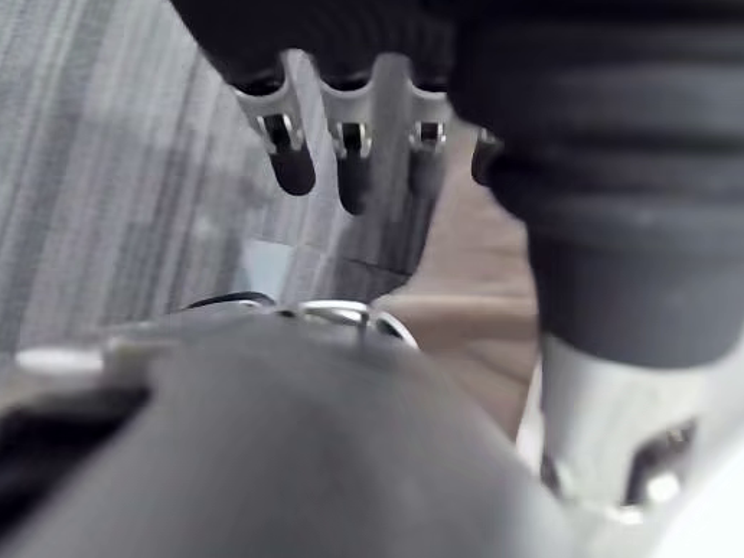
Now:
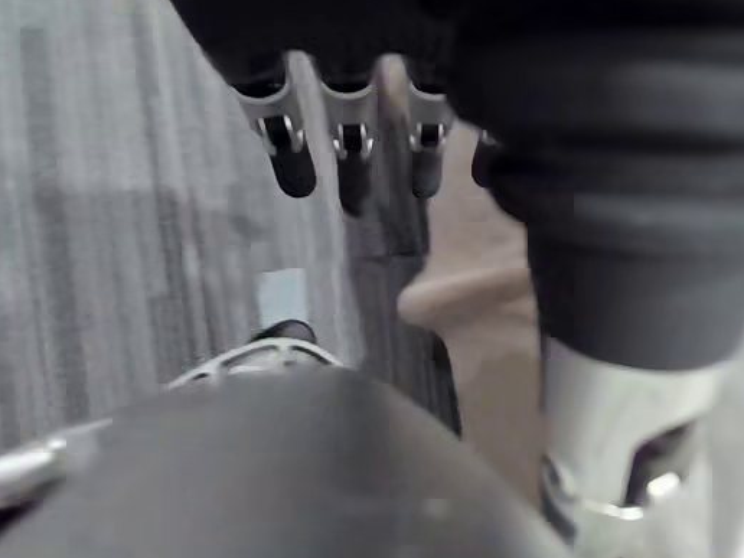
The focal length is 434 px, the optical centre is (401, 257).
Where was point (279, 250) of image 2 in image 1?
[274, 223]
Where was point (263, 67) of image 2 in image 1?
on the gripper
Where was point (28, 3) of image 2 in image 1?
out of view
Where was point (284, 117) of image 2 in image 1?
on the gripper
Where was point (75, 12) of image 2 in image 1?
out of view
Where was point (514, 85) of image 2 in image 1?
on the gripper
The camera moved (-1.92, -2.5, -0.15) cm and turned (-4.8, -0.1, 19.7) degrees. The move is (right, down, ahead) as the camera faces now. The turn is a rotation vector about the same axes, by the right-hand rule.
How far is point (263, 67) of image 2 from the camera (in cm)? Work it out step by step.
Same point in image 1: it moves with the camera, so can't triangulate
Estimated depth: about 9.7 cm
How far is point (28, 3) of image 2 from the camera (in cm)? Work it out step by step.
Same point in image 1: out of view, so can't triangulate
Estimated depth: about 53.9 cm
